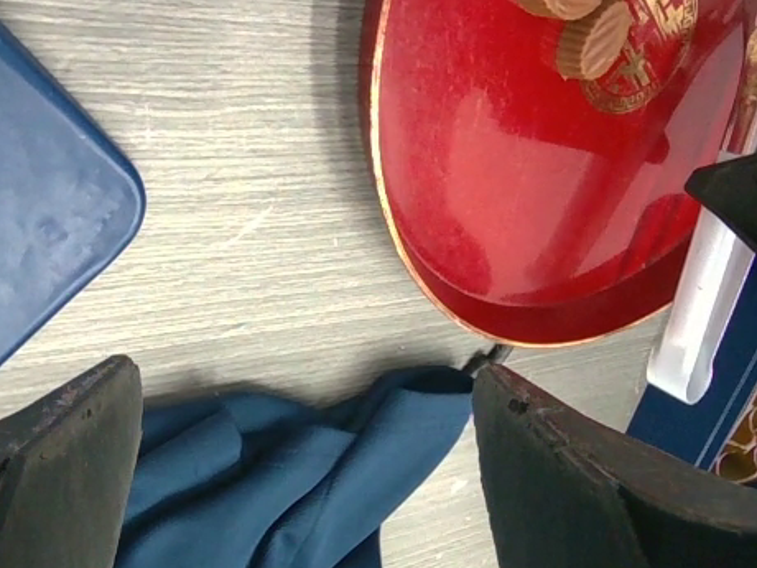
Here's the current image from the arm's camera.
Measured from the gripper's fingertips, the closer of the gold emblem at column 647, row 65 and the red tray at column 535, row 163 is the red tray.
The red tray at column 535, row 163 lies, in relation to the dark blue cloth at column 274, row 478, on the right side of it in the image.
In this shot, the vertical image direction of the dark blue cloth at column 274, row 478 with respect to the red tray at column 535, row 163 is down.
